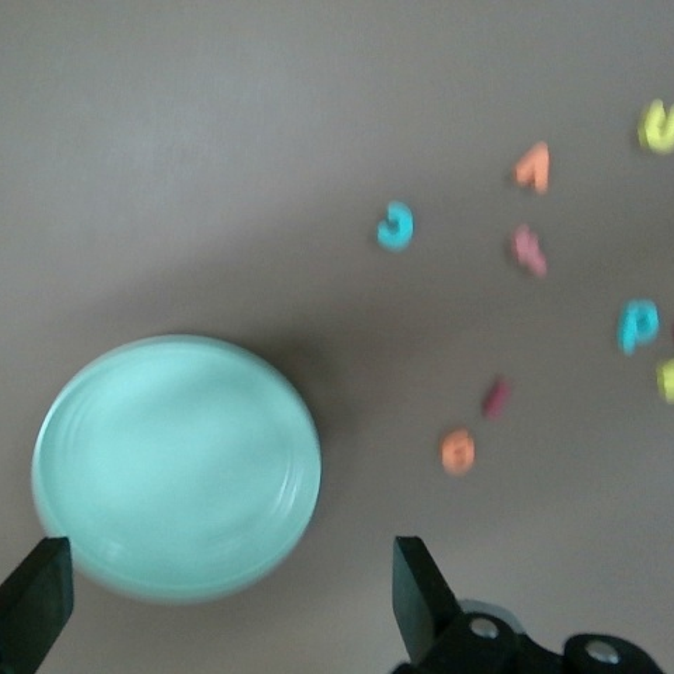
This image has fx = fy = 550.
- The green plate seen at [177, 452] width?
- 0.196 meters
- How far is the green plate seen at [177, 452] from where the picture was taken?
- 0.393 meters
